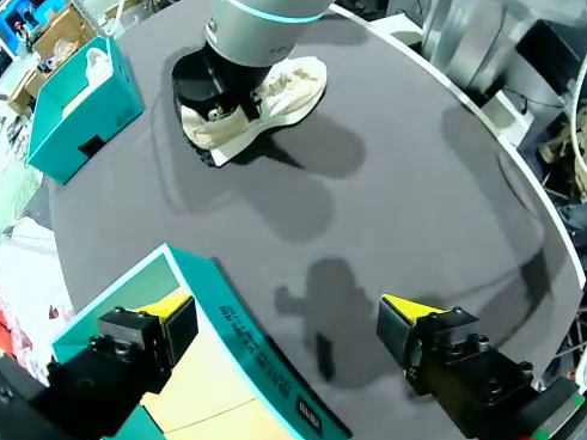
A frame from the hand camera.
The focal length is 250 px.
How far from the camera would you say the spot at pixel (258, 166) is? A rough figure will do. Approx. 419 mm
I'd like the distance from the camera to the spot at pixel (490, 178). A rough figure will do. Approx. 385 mm
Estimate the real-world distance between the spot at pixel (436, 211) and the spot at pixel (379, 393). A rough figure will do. Approx. 313 mm
